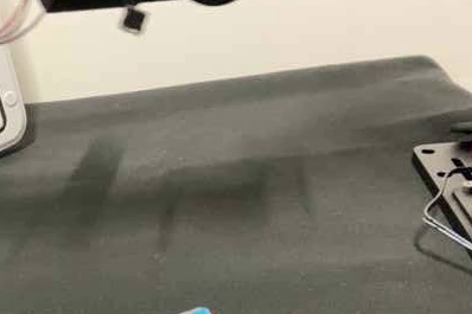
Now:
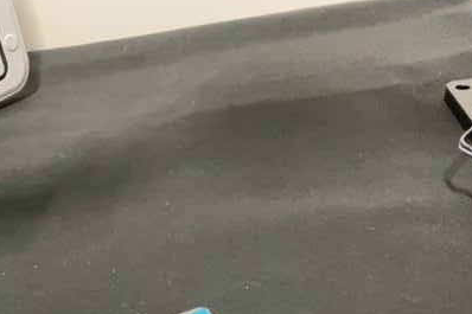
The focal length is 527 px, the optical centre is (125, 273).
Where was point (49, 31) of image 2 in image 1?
[46, 86]
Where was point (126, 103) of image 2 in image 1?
[118, 157]
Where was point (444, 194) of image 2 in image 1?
[411, 254]
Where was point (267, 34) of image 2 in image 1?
[250, 94]
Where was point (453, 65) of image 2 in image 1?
[420, 130]
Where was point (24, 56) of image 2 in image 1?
[22, 110]
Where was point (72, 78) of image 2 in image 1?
[67, 131]
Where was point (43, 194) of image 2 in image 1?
[38, 244]
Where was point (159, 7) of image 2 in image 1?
[149, 66]
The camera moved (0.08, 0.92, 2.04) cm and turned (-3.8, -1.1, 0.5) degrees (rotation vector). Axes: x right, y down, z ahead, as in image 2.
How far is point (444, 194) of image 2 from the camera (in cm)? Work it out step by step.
In image 1: (411, 254)
Lens distortion: too large to triangulate
Estimated depth: about 30.8 cm
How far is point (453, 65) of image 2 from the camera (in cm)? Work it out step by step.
In image 1: (420, 130)
Lens distortion: too large to triangulate
Estimated depth: about 44.5 cm
